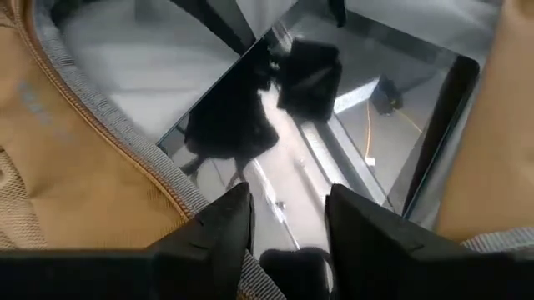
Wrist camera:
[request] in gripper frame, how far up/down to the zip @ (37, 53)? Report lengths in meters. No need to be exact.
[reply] 0.05m up.
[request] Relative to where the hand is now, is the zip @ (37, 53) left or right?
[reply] Left.
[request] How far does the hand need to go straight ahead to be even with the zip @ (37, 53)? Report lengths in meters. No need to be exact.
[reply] About 0.04m.
